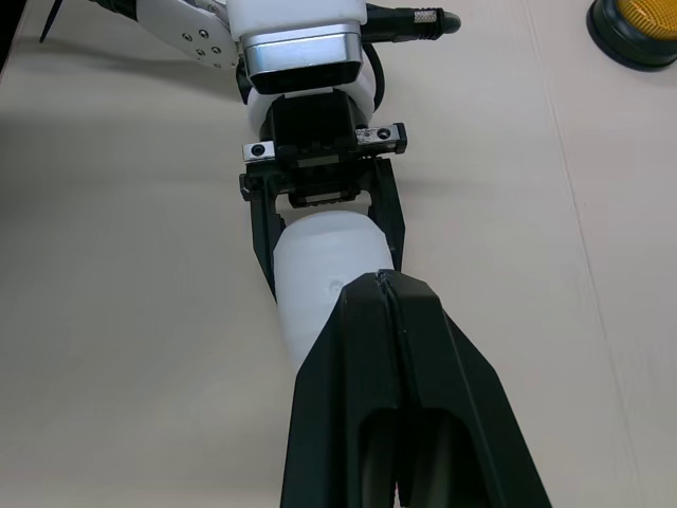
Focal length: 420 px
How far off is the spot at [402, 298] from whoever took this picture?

7.2 cm

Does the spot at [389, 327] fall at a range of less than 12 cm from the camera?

yes

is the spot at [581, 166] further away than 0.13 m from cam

yes

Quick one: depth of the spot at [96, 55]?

28.5 cm

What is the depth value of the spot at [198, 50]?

23.8 cm

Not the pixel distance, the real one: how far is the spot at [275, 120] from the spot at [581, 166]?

24.8 cm

